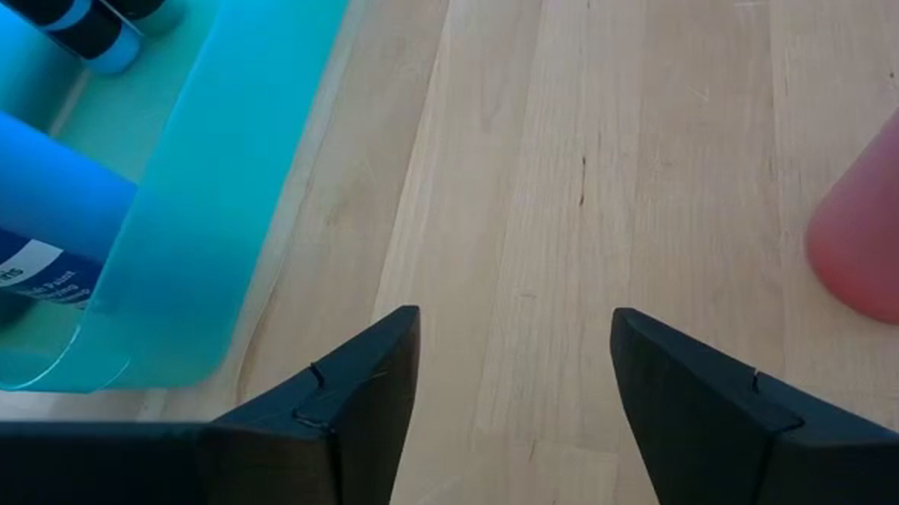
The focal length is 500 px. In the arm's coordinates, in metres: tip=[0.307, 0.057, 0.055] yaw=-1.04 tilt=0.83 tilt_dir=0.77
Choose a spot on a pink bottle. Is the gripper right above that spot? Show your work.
Pink bottle: at (881, 231)
Spot straight below the gripper: (546, 380)
Gap right in the image ≈ 0.090 m
Gap up in the image ≈ 0.026 m
Image right, in the arm's axes = (cos(yaw), sin(yaw)) = (cos(-1.04), sin(-1.04)) = (0.506, -0.862)
Image up, in the arm's axes = (-sin(yaw), cos(yaw)) = (0.862, 0.506)
Move = gap right × image right + gap up × image up = 0.090 × (0.506, -0.862) + 0.026 × (0.862, 0.506) = (0.068, -0.064) m
Target = tip + move = (0.307, 0.057) + (0.068, -0.064) = (0.375, -0.007) m
Distance to move = √(0.068² + (-0.064)²) = 0.093 m
Lined up (within 0.02 m)? 0.093 ≥ 0.02, so no
